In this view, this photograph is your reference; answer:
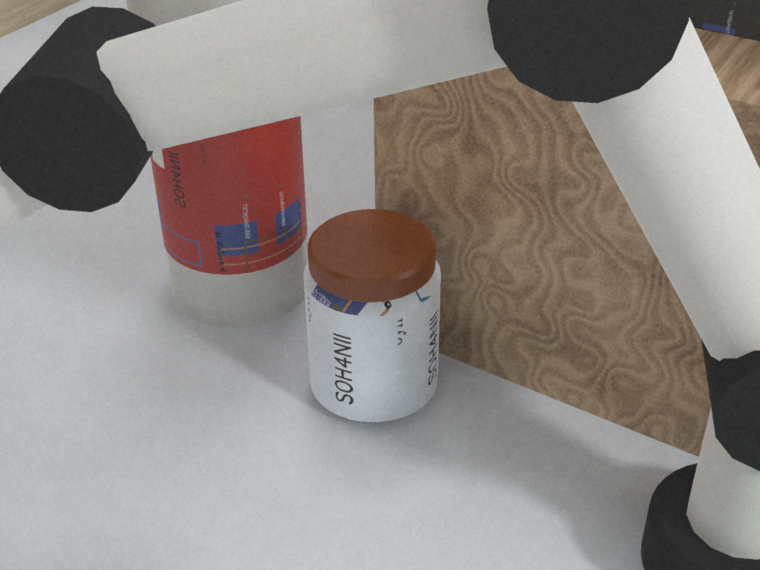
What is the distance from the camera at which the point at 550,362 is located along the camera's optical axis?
597mm

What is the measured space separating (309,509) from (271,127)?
204 mm

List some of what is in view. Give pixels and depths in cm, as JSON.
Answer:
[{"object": "jar", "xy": [373, 314], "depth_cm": 54.4}]

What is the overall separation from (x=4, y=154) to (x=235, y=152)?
17.9 cm

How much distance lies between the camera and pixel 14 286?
697 mm

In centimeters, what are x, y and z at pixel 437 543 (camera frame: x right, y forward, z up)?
(2.8, 53.0, -12.5)

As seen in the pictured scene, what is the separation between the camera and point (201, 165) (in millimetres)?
595

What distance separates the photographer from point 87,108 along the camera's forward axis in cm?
40.9

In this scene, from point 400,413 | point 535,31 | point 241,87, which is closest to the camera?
point 535,31

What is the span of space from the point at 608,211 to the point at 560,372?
4.34 inches

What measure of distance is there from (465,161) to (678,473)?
0.607 feet

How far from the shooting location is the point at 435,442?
584 millimetres

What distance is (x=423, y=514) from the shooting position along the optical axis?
0.54 metres

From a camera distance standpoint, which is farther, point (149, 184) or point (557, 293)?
point (149, 184)

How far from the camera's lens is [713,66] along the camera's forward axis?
48.6cm

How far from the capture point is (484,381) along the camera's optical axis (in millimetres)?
622

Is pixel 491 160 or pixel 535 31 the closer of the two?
pixel 535 31

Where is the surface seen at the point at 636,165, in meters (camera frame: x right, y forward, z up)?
(0.087, 0.372, 0.040)
